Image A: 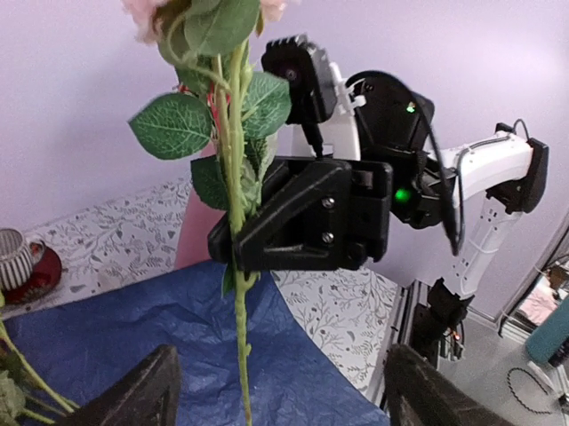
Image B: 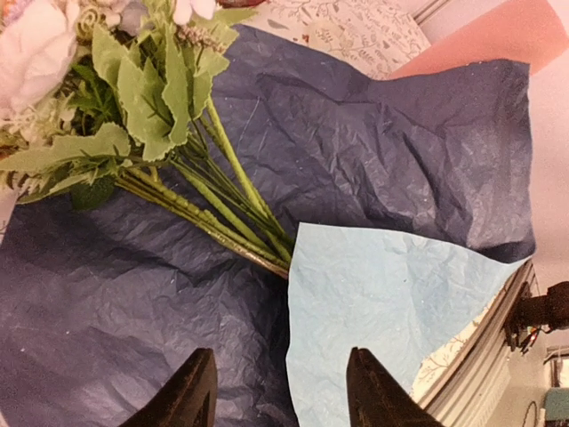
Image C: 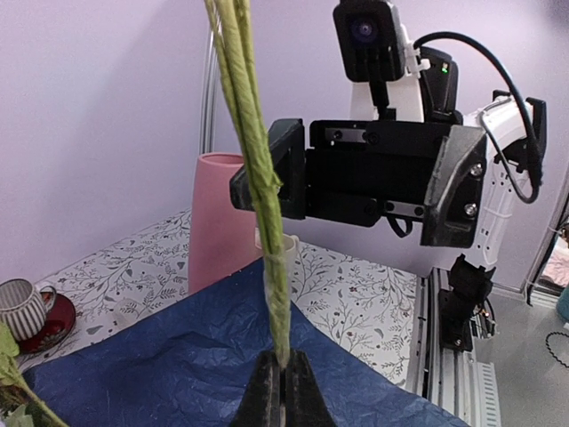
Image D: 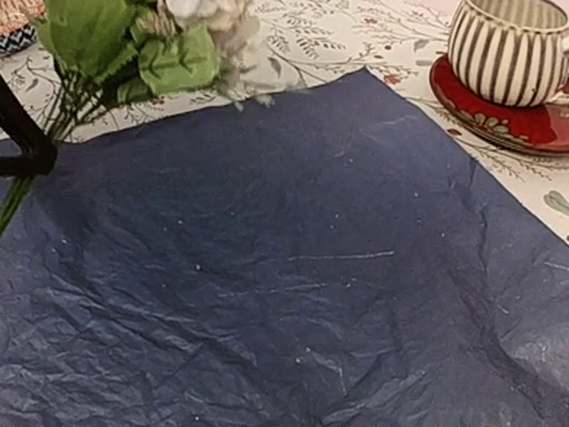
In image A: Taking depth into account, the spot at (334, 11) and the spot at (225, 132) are 73.8 centimetres apart.
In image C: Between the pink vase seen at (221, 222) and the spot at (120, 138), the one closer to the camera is the pink vase seen at (221, 222).
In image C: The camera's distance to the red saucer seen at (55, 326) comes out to 38.9 centimetres.
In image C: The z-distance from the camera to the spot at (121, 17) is 51.0 centimetres.
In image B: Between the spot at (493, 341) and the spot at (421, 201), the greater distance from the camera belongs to the spot at (493, 341).
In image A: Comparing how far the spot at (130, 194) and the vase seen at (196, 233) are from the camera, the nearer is the vase seen at (196, 233).
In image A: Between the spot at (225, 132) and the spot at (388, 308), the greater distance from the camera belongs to the spot at (388, 308).
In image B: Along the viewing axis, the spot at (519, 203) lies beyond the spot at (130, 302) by 10.4 centimetres.
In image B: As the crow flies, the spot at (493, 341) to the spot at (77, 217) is 58.8 centimetres.
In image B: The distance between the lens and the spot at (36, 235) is 14.7 centimetres.
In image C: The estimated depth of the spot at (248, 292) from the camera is 46.7 centimetres.
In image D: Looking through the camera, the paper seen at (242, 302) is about 25.6 centimetres away.
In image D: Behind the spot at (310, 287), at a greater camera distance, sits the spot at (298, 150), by 7.9 centimetres.
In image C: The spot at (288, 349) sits 8.0 centimetres from the camera.
